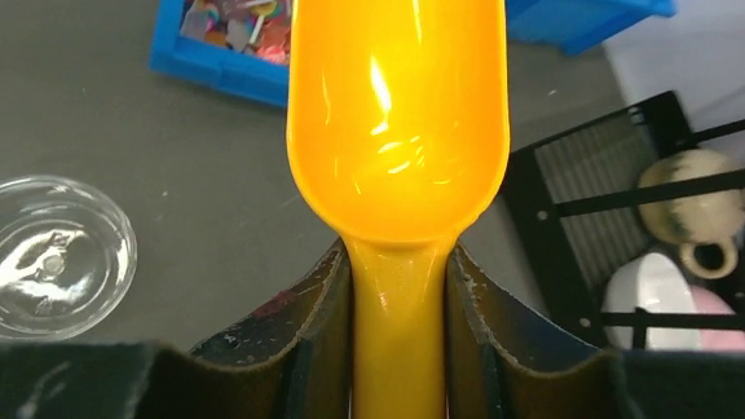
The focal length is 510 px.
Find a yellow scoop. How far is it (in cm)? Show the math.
Location: (397, 115)
Opposite edges: (292, 173), (502, 173)
Span in pixels = 502 - 292 = 210 px
True span ≈ 5.3 cm
Distance from the camera = focal length * true span / span in pixels = 510 * 5.3 / 210 = 12.9 cm
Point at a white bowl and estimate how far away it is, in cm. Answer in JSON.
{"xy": [651, 283], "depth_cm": 45.2}
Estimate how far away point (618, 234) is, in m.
0.54
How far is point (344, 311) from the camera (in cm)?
10.7
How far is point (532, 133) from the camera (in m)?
0.52
